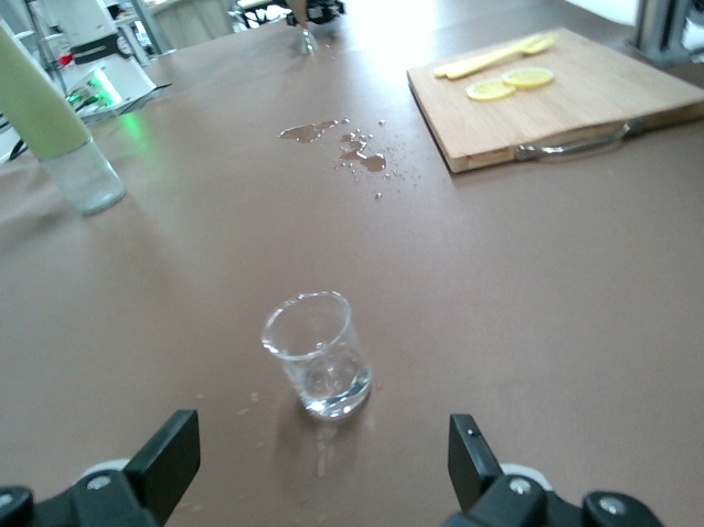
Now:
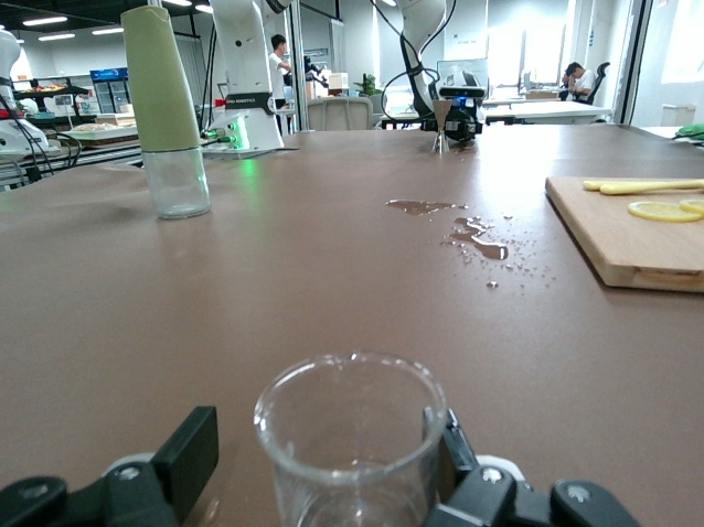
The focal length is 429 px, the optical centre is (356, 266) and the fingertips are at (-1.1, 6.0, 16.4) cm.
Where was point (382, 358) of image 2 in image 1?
[314, 293]
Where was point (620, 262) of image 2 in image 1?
[458, 154]
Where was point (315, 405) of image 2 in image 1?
[287, 327]
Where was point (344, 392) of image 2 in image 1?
[301, 315]
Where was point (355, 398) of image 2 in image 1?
[307, 316]
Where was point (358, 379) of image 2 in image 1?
[305, 307]
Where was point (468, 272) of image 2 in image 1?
[359, 190]
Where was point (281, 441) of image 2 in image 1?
[279, 350]
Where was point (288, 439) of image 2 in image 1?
[281, 348]
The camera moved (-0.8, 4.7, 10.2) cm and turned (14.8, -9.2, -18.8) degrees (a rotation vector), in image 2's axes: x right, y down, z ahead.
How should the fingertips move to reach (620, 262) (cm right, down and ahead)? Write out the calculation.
Match in image 1: (458, 154)
Lens distortion: small
Corrected for the turn = (458, 154) rotated by (-14.8, 9.2, 18.8) degrees = (544, 314)
Shift in x = 544 - 620 = -76 px
Pixels from centre = 544 - 356 = 188 px
Depth = (focal length * move right - pixels from centre * move ahead) / shift = (429 * (-0.8) - 188 * 10.2) / (-76) = (-343.2 - 1917.6) / (-76) = -2260.8 / (-76) = 29.7 cm
Right of the camera: about 18.5 cm
Down from the camera: about -0.3 cm
From the fingertips = (right, down, depth) - fingertips = (18.5, -0.3, 29.7) - (-1.1, 6.0, 16.4) = (19.6, -6.3, 13.3) cm
Is that point where the fingertips would close? no
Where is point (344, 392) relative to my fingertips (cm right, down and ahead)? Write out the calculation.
Match in image 1: (301, 315)
Lens distortion: small
Corrected for the turn = (301, 315) rotated by (-14.8, 9.2, 18.8) degrees = (336, 420)
Shift in y = 420 - 392 = 28 px
Pixels from centre = 420 - 266 = 154 px
Depth = (focal length * move down - pixels from centre * move ahead) / shift = (429 * 4.7 - 154 * 10.2) / 28 = (2016.3 - 1570.8) / 28 = 445.5 / 28 = 15.9 cm
Right of the camera = (x - centre x) * depth / focal length = (344 - 356) * 15.9 / 429 = -0.4 cm
Down from the camera = (y - centre y) * depth / focal length = (392 - 266) * 15.9 / 429 = 4.7 cm
From the fingertips = (right, down, depth) - fingertips = (-0.4, 4.7, 15.9) - (-1.1, 6.0, 16.4) = (0.7, -1.3, -0.5) cm
Is that point where the fingertips would close? maybe
